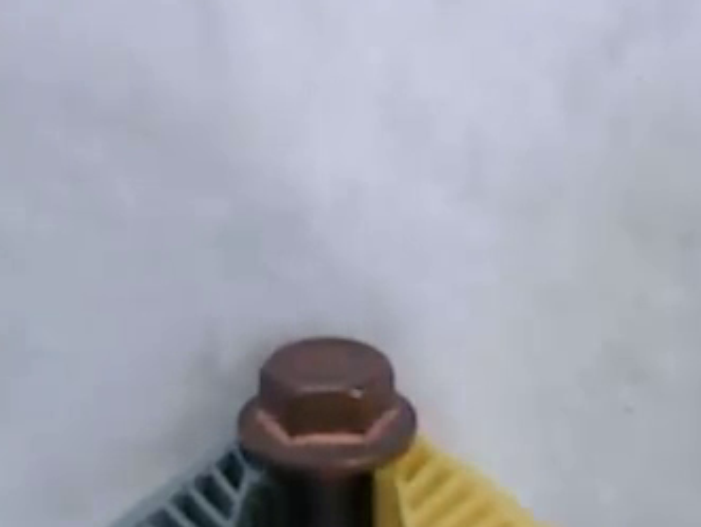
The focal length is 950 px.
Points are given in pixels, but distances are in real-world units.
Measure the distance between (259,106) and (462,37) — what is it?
0.03 metres

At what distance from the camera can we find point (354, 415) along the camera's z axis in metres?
0.11

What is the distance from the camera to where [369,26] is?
0.375 feet

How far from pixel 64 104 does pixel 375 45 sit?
0.127ft

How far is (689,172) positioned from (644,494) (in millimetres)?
42

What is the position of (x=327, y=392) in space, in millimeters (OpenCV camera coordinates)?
(-3, 15, 110)

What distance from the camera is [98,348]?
0.12m

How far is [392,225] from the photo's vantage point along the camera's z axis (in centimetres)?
11.9

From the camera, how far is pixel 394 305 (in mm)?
121

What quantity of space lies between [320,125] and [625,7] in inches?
1.51

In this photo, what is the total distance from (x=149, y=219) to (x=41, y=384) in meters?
0.03

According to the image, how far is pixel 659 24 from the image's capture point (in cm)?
11.2

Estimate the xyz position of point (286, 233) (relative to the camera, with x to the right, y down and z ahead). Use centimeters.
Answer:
(-0.8, -0.4, 12.0)

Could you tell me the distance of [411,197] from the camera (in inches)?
4.65

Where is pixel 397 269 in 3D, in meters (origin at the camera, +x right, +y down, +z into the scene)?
(0.006, 0.001, 0.120)

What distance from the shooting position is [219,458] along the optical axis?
113mm

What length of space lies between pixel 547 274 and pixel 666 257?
0.01 m

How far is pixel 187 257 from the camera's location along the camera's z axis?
0.12 meters
